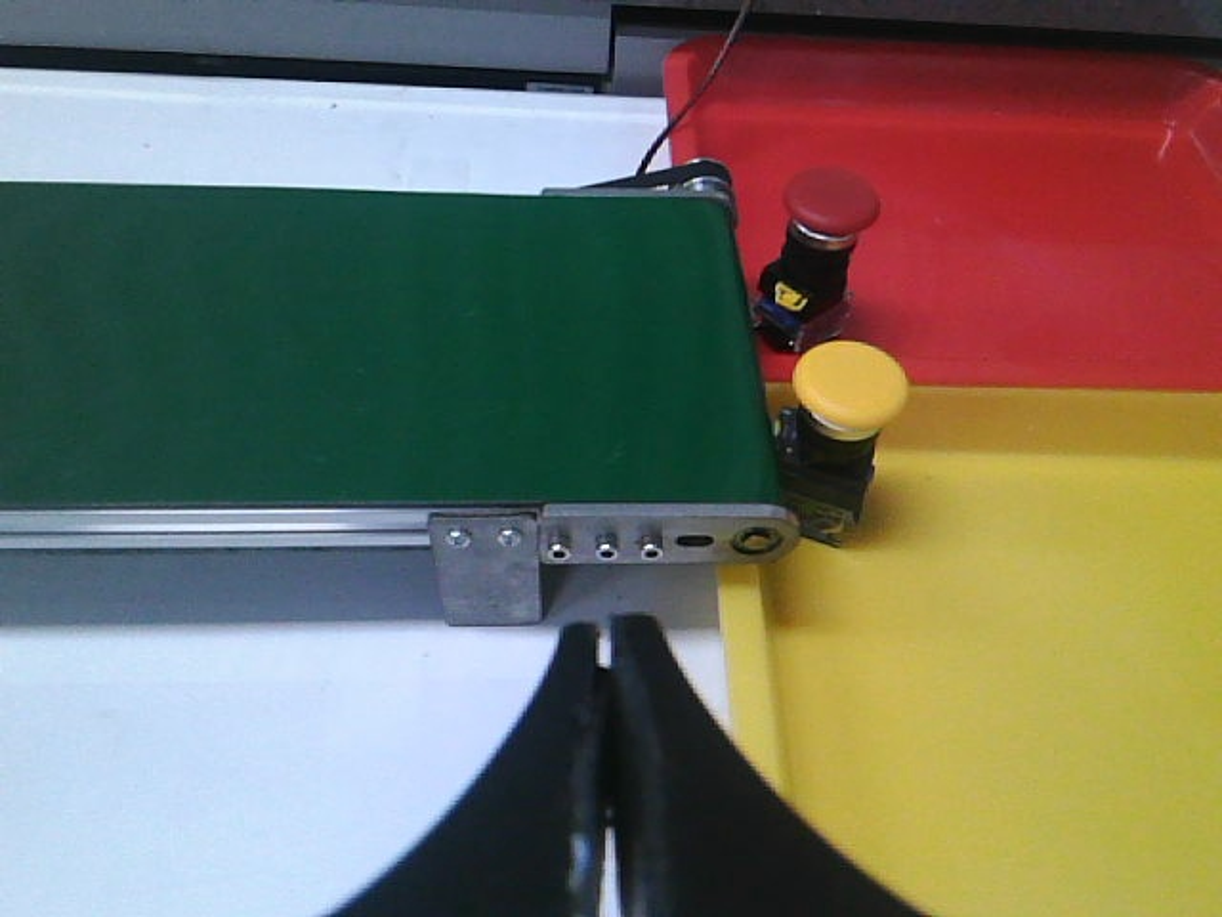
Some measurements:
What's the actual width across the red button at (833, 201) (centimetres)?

3.7 cm.

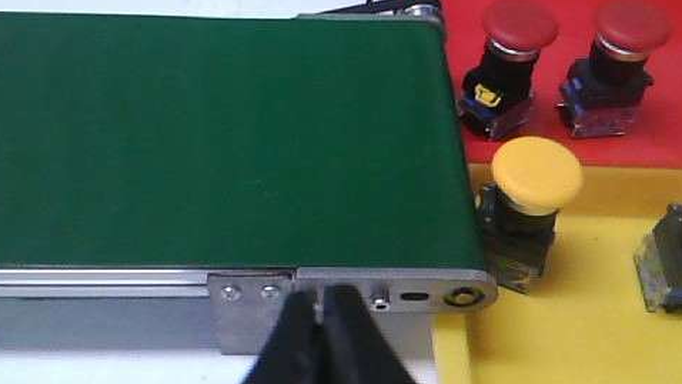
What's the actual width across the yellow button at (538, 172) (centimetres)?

3.5 cm.

